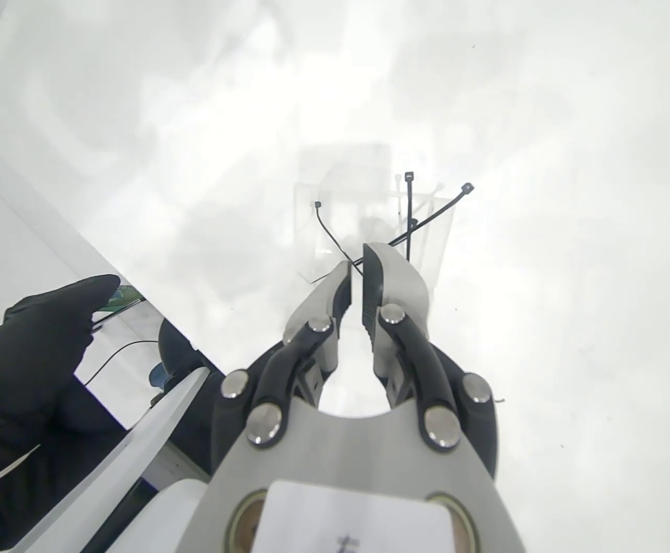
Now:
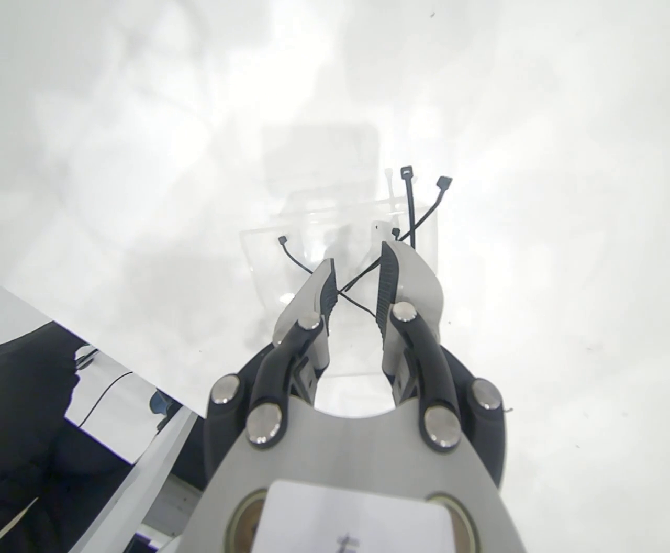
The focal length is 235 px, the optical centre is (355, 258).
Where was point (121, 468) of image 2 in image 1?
[116, 432]
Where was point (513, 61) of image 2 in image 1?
[533, 91]
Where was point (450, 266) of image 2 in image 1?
[460, 258]
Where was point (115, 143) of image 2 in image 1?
[198, 122]
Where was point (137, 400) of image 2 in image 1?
[135, 372]
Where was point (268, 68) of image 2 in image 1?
[333, 76]
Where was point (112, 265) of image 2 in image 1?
[173, 223]
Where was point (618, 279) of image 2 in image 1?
[609, 288]
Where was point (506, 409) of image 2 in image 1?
[497, 400]
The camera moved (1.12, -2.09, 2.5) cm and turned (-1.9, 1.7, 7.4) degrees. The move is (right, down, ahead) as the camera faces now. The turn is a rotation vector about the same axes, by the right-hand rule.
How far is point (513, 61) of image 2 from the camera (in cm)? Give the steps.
Same point in image 1: (533, 91)
Lens distortion: small
Without the rotation = (533, 91) rotated by (1.9, -1.7, -7.4) degrees = (503, 61)
Parallax in x = 503 − 513 = -10 px
Pixels from centre = 503 − 355 = 148 px
Depth = (focal length × move right − pixels from centre × move ahead) / parallax = (235 × 1.12 − 148 × 2.5) / (-10) = (263.2 − 370) / (-10) = -106.8 / (-10) = 10.7 cm
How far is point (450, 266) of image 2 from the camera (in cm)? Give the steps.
Same point in image 1: (460, 258)
Lens distortion: small
Without the rotation = (460, 258) rotated by (1.9, -1.7, -7.4) degrees = (451, 237)
Parallax in y = 237 − 266 = -29 px
Pixels from centre = 237 − 258 = -21 px
Depth = (focal length × move down − pixels from centre × move ahead) / parallax = (235 × (-2.09) − (-21) × 2.5) / (-29) = (-491.15 − (-52.5)) / (-29) = -438.65 / (-29) = 15.1 cm
